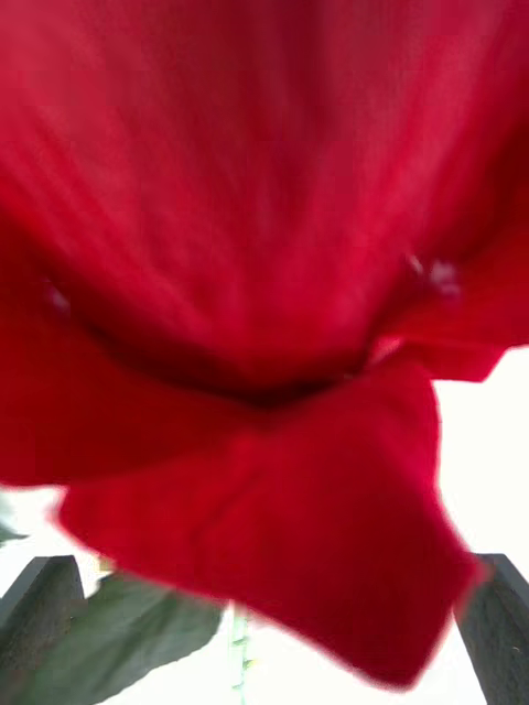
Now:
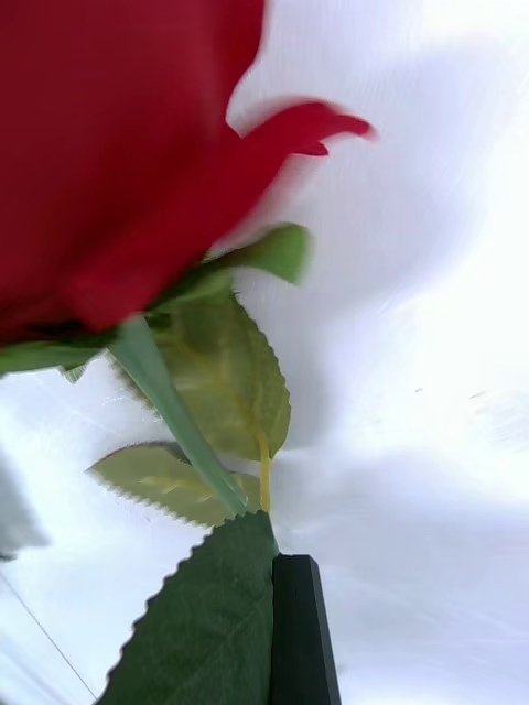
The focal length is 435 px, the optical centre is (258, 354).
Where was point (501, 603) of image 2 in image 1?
out of view
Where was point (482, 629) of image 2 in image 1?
out of view
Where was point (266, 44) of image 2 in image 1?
out of view
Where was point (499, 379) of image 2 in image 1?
out of view
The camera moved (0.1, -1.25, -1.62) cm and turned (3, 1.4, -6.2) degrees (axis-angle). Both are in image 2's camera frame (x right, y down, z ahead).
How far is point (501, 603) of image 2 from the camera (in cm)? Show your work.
Match in image 1: out of view, so can't triangulate
Depth: about 11.9 cm
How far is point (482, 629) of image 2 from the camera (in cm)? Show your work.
Match in image 1: out of view, so can't triangulate
Depth: about 12.4 cm
